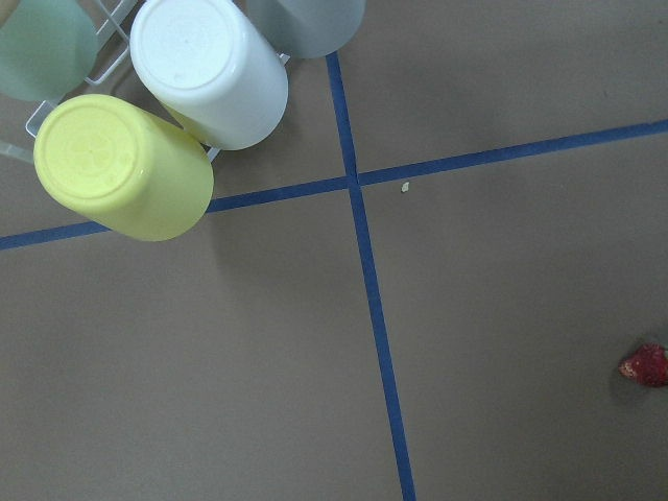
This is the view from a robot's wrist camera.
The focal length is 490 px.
Please report the distance between the lens and the spot at pixel column 543, row 401. (Unit: cm)
37.1
The spot at pixel column 477, row 312: more than 17cm from the lens or not? Answer yes or no.
yes
How far from the spot at pixel column 452, row 100 is the spot at pixel column 477, row 312, in cm?
16.6
The spot at pixel column 328, row 262: less than 20cm from camera? Answer yes or no.
no
